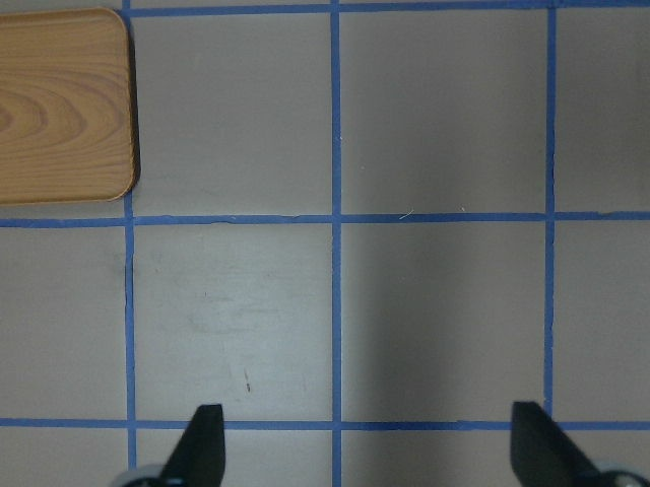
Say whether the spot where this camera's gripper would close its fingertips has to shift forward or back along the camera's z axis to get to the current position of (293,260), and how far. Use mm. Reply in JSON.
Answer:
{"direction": "forward", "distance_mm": 379}

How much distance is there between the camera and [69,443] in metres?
0.553

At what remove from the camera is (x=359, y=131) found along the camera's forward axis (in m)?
0.534

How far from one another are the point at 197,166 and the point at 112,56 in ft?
0.524

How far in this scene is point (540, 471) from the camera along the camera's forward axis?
12.5 cm

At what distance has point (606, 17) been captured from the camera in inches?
20.55

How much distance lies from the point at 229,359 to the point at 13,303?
0.263 meters

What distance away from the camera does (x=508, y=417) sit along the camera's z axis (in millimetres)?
536

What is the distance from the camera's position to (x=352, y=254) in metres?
0.537

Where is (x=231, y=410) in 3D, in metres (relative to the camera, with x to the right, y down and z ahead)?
(-0.114, 0.195, 0.546)

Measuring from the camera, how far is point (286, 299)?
541mm

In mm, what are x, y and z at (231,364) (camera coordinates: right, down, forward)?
(-114, 142, 545)

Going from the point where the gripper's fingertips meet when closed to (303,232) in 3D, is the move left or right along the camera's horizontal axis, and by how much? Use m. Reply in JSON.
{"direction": "left", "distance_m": 0.042}

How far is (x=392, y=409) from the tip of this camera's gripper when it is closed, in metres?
0.407

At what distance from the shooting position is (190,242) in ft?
1.781

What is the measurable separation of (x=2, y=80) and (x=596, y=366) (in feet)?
2.489

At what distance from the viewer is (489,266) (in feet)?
1.748

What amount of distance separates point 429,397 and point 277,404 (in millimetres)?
174

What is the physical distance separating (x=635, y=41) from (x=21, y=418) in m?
0.831

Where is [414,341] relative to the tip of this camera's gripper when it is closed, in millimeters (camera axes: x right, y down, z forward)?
(86, 55, 377)

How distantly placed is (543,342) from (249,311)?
33.8 centimetres

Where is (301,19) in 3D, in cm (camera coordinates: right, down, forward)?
(-3.2, -25.3, 53.3)
